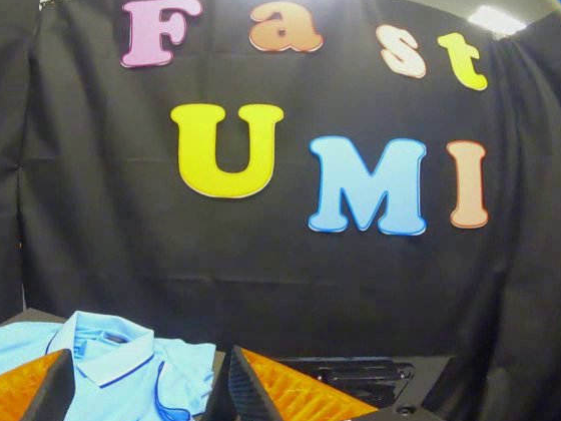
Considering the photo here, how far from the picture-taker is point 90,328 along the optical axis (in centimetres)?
39.9

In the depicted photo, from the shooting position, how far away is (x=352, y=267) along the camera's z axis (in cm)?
96.9

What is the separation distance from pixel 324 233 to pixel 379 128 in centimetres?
40.2

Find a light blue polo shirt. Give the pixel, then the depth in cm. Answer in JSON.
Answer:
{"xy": [111, 397], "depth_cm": 27.2}

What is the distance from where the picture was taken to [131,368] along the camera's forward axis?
1.103 feet

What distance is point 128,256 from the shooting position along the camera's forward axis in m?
0.88

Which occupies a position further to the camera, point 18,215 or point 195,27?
point 195,27

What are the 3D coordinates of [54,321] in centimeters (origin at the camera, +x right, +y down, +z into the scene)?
(-36.9, 22.2, 43.0)

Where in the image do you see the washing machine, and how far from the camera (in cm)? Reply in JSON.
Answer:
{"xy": [362, 374], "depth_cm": 44.9}

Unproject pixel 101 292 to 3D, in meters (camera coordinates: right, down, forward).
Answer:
(-0.520, 0.285, 0.844)

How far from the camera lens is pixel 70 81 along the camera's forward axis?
0.77m

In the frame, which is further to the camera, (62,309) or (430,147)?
(430,147)

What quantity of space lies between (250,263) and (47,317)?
60.5 centimetres

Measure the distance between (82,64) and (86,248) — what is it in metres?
0.67

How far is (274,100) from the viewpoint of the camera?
953 mm

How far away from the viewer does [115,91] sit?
830 mm

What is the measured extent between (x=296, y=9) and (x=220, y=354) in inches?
45.56

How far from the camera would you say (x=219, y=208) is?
3.093 ft
